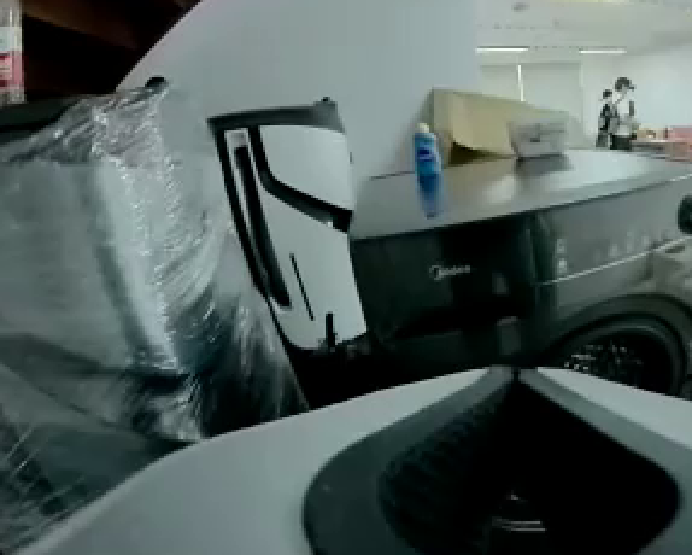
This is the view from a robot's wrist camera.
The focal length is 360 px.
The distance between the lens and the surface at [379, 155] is 1.68 metres.
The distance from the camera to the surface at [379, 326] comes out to 0.44 metres.
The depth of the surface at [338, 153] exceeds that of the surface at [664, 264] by 0.93 metres.
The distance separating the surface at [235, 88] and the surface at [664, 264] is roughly 1.72 metres.
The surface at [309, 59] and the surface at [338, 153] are 0.57 metres apart.
